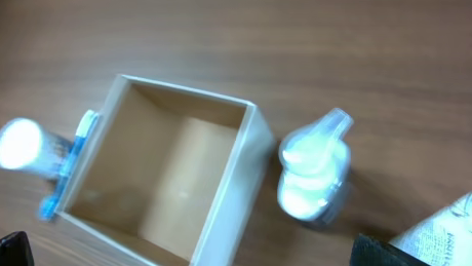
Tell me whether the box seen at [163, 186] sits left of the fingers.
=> yes
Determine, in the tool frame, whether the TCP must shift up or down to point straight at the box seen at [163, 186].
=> down
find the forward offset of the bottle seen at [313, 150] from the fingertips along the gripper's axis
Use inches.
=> 5
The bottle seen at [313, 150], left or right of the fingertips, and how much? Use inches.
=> right by 3
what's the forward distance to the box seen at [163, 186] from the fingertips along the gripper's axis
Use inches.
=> 12
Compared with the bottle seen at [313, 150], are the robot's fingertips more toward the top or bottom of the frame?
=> bottom
